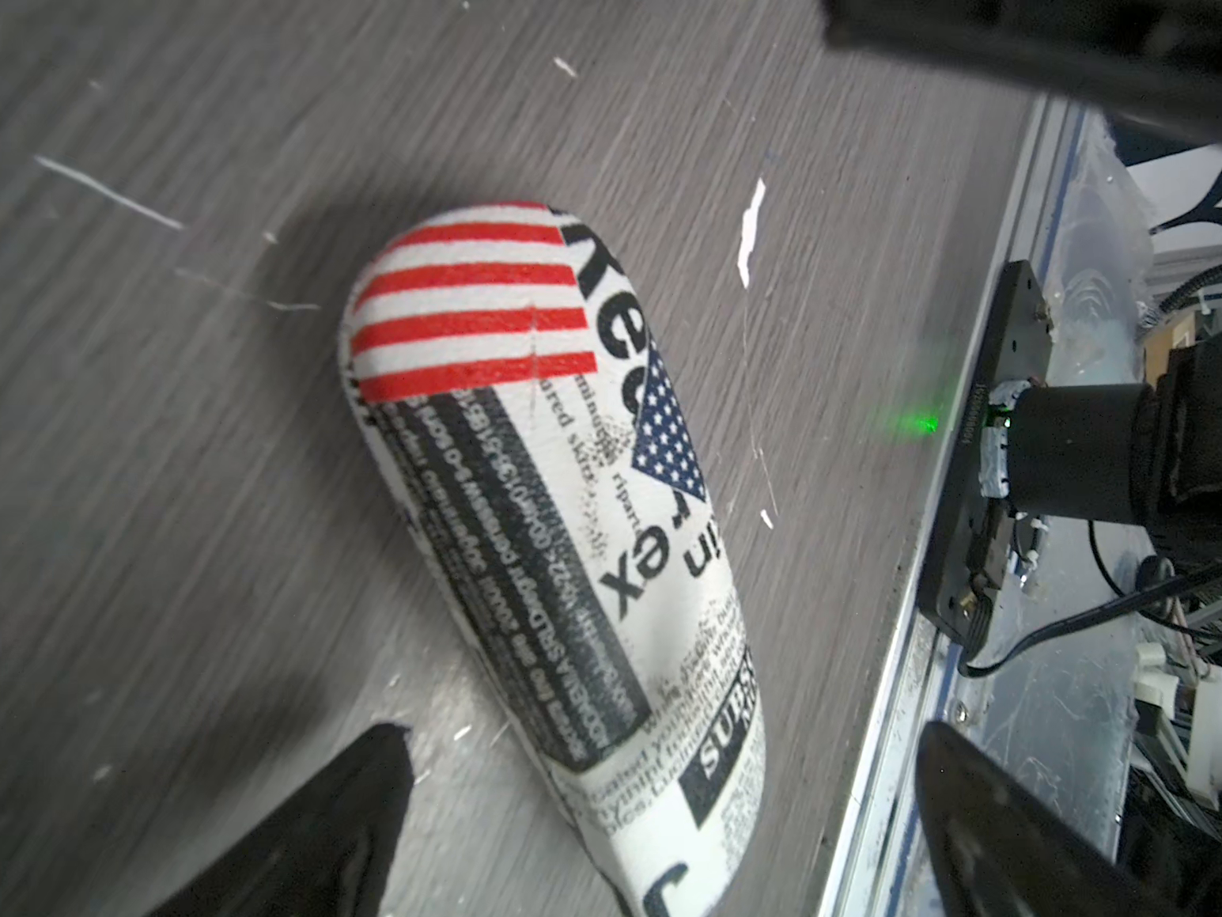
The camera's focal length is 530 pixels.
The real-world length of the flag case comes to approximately 14 cm.
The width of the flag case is 6 cm.
